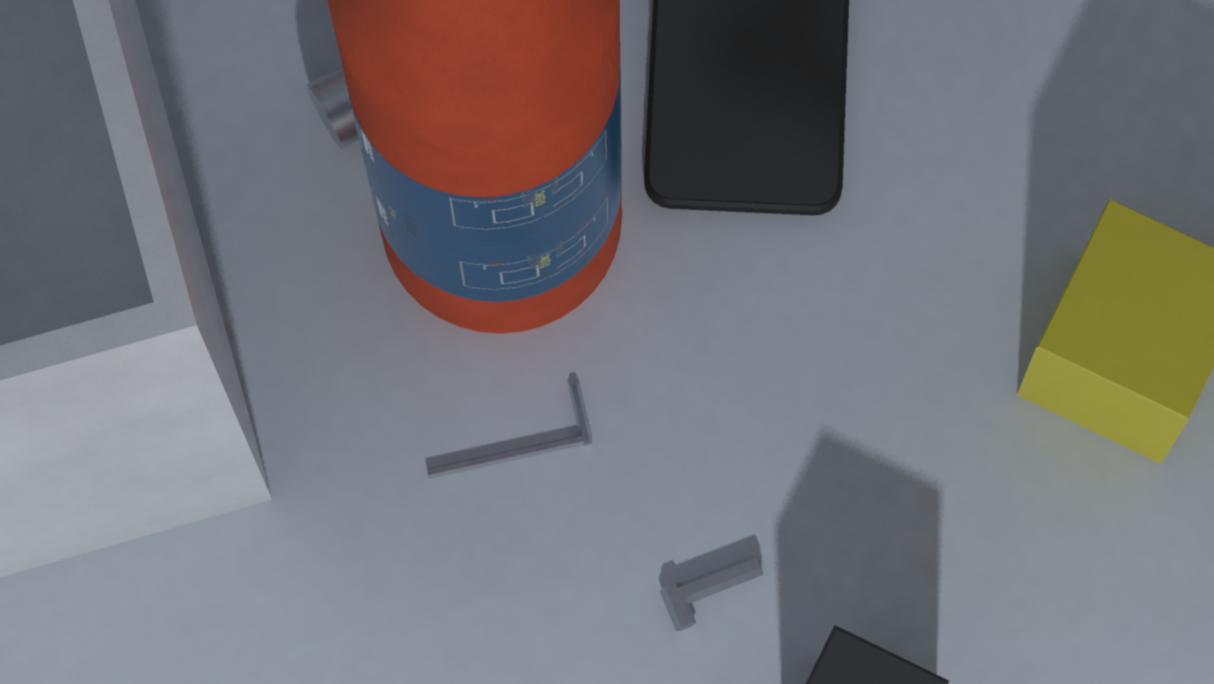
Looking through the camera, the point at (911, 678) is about 1.15 meters away.
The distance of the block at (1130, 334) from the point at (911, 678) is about 0.14 meters.
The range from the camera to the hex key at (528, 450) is 1.23 meters.
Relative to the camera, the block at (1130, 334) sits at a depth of 1.18 meters.
